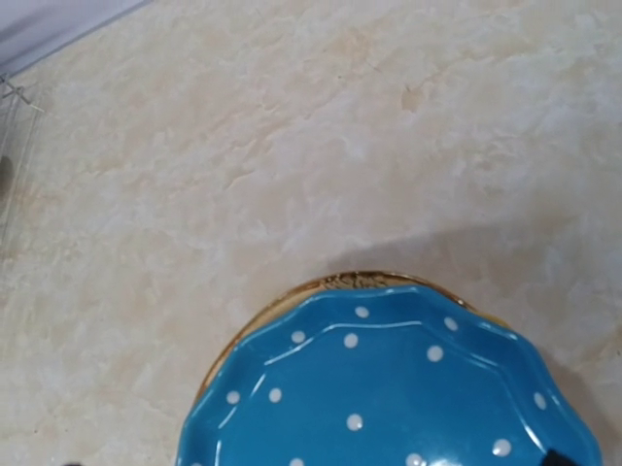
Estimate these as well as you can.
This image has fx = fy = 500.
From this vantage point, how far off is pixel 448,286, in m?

0.277

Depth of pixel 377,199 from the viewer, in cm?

31.6

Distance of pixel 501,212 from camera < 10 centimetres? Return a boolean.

false

